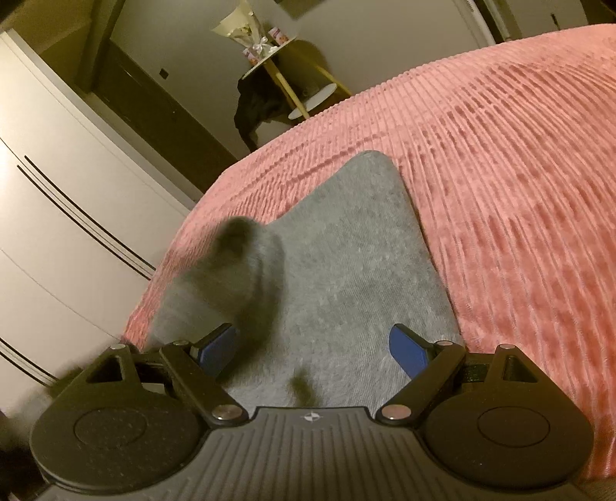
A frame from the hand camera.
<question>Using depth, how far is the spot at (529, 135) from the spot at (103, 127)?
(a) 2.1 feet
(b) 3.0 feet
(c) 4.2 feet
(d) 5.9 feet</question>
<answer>(d)</answer>
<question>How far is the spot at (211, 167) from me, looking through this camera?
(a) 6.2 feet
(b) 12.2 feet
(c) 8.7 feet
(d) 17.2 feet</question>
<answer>(c)</answer>
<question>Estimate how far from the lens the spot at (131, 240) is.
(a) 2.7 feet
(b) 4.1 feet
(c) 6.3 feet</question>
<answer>(b)</answer>
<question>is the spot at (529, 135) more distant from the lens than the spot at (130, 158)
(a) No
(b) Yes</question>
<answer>(a)</answer>
